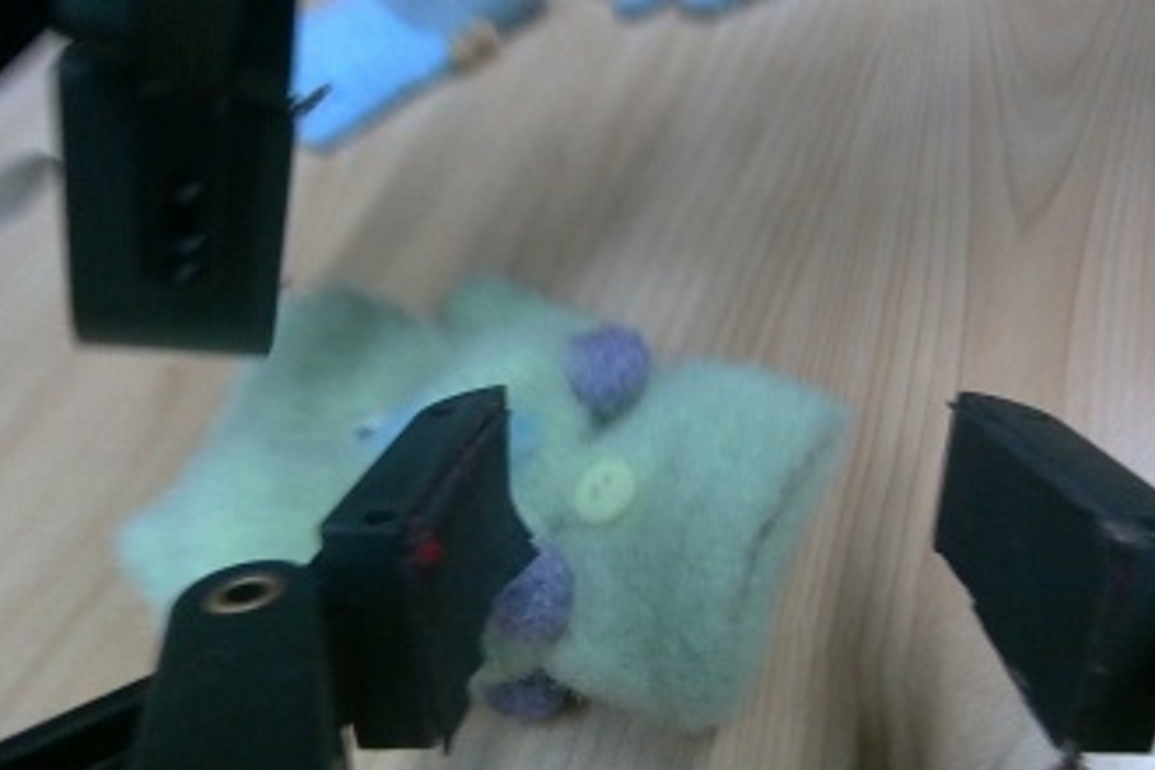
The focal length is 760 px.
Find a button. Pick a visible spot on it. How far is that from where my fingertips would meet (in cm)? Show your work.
Where the fingertips would meet: pixel (723, 471), depth ≈ 11.4 cm
Button: pixel (617, 509), depth ≈ 13.5 cm
Forward = object depth - fingertip depth = 13.5 - 11.4 = 2.1 cm
Right of the fingertips ≈ -1.7 cm
Down from the fingertips ≈ 0.8 cm
Straight-line distance = √(forward² + right² + down²) = √(2.1² + (-1.7)² + 0.8²) = 2.8 cm
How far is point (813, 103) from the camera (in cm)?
21.3
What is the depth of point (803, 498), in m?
0.146
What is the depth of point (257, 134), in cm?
9.0
